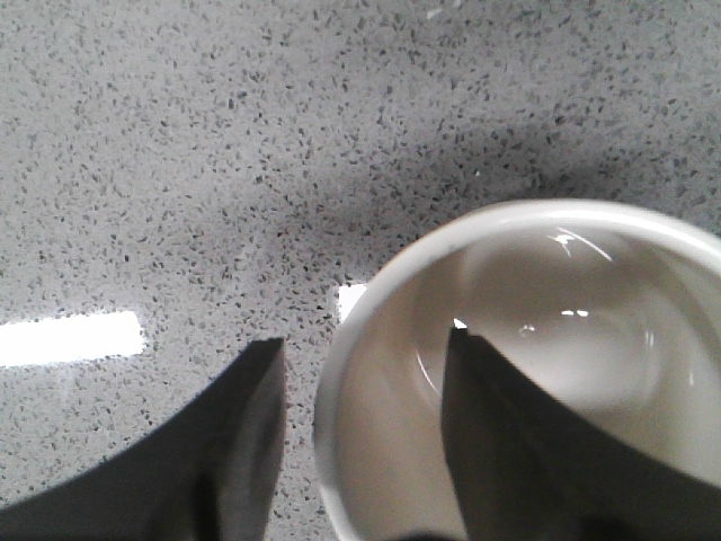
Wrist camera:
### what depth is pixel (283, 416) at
Around 11.4 cm.

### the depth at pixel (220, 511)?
Around 7.8 cm.

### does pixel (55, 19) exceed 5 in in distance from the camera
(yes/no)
Yes.

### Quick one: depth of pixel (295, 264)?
Around 20.2 cm.

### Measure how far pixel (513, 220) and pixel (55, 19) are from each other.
Around 19.8 cm.

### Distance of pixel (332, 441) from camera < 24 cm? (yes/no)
Yes.

